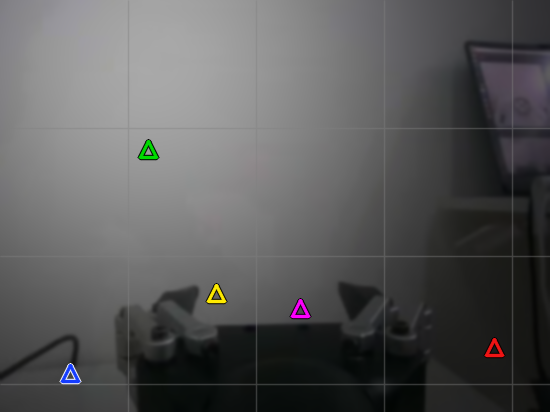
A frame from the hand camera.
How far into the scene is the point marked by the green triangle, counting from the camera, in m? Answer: approximately 0.514m
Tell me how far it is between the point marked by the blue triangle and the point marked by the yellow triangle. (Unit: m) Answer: approximately 0.221m
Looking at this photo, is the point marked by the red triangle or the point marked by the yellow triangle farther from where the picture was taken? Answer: the point marked by the red triangle
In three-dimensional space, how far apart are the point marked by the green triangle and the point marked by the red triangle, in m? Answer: approximately 0.650m
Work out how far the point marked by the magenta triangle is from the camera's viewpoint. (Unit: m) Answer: approximately 0.567m
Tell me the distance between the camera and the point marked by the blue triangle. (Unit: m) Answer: approximately 0.478m
